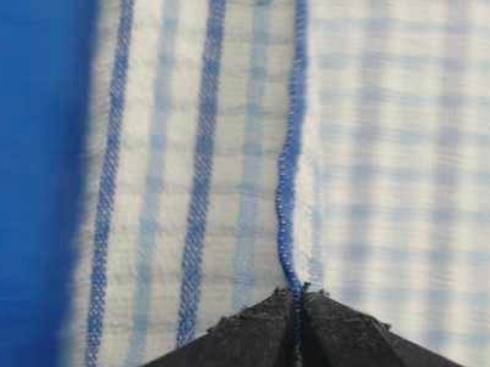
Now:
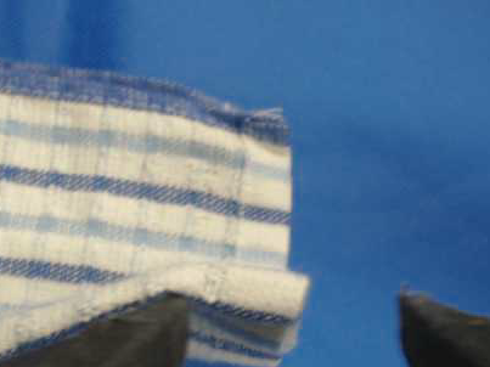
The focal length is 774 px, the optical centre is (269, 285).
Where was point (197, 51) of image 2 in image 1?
out of view
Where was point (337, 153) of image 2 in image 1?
out of view
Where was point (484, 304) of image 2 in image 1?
out of view
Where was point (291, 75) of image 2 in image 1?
out of view
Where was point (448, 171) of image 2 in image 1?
out of view
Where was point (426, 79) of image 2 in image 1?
out of view
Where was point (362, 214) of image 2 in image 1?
out of view
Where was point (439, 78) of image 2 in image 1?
out of view
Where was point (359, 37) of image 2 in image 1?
out of view
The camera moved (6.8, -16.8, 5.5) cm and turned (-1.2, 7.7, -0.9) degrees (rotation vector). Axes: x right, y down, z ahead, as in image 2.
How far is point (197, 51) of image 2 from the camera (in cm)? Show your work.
In image 1: out of view, so can't triangulate
Estimated depth: about 25.0 cm
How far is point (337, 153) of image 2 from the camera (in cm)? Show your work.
In image 1: out of view, so can't triangulate
Estimated depth: about 25.5 cm
